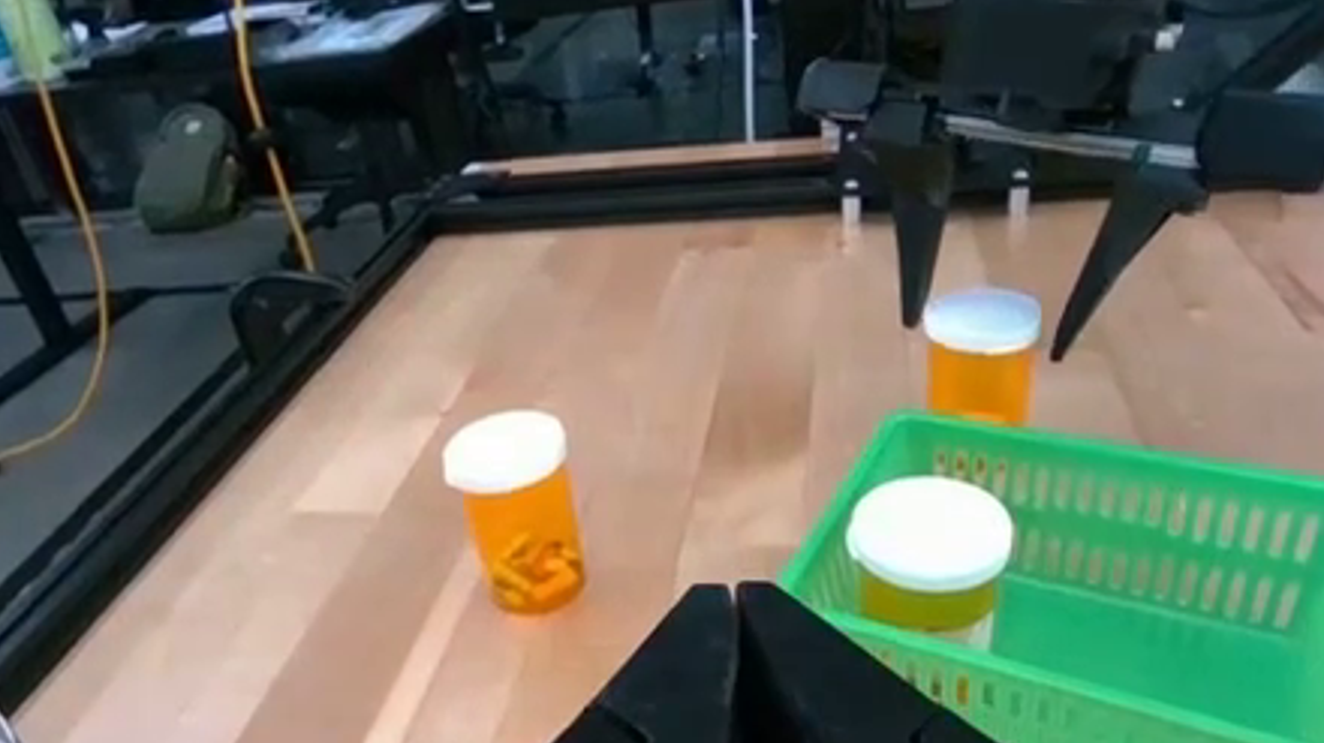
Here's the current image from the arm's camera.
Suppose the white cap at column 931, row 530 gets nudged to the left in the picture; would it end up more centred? yes
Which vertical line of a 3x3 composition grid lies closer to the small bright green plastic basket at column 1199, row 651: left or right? right
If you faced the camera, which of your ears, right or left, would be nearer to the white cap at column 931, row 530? left
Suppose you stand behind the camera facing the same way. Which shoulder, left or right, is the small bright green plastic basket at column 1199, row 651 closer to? right
